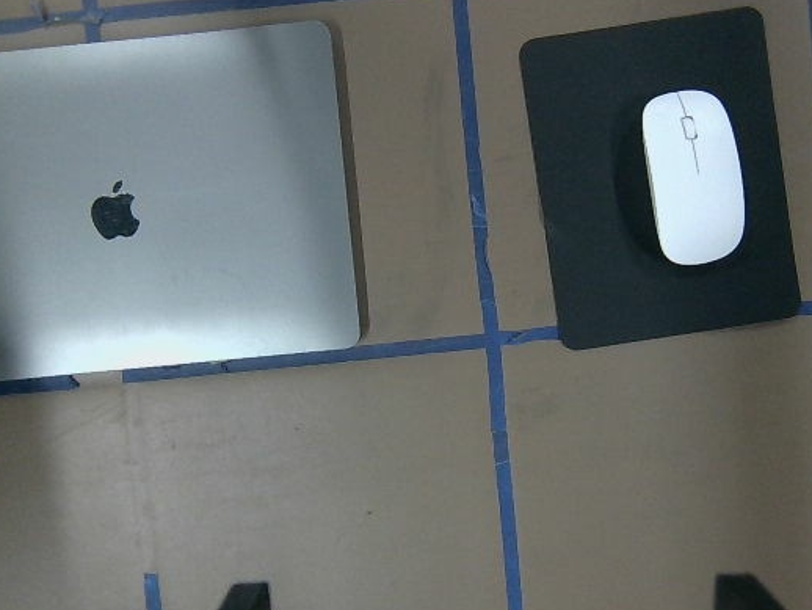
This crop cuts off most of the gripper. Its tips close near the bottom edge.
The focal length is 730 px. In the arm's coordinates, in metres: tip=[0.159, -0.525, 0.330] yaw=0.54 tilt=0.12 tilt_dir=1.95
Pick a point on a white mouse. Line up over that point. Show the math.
White mouse: pixel (690, 148)
Spot straight below the gripper: (448, 429)
Offset right in the picture ≈ 0.154 m
Offset up in the picture ≈ 0.177 m
Picture right, in the arm's axes = (cos(yaw), sin(yaw)) = (cos(0.54), sin(0.54)) = (0.858, 0.514)
Picture up, in the arm's axes = (-sin(yaw), cos(yaw)) = (-0.514, 0.858)
Move = offset right × picture right + offset up × picture up = 0.154 × (0.858, 0.514) + 0.177 × (-0.514, 0.858) = (0.041, 0.231) m
New position = tip + move = (0.159, -0.525) + (0.041, 0.231) = (0.200, -0.294) m
Length of the move = √(0.041² + 0.231²) = 0.235 m
Lined up already (within 0.02 m)? 0.235 ≥ 0.02, so no
